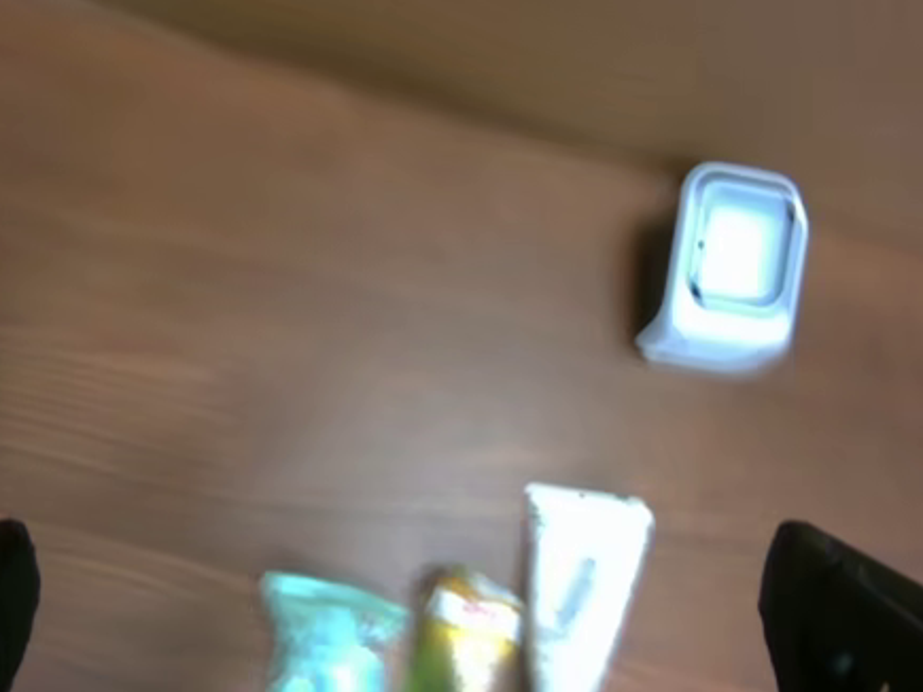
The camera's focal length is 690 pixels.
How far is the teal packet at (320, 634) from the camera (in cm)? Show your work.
Actual span ≈ 7.7 cm
Edges: (276, 634), (399, 634)
Span in the image = 399 - 276 = 123 px
Distance from the camera = focal length × actual span / span in the image = 690 × 7.7 / 123 = 43.2 cm
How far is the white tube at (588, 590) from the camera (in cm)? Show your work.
Actual span ≈ 6.4 cm
Edges: (529, 590), (633, 590)
Span in the image = 633 - 529 = 104 px
Distance from the camera = focal length × actual span / span in the image = 690 × 6.4 / 104 = 42.5 cm
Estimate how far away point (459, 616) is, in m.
0.403
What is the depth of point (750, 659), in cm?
46.5
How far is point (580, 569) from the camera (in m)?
0.436
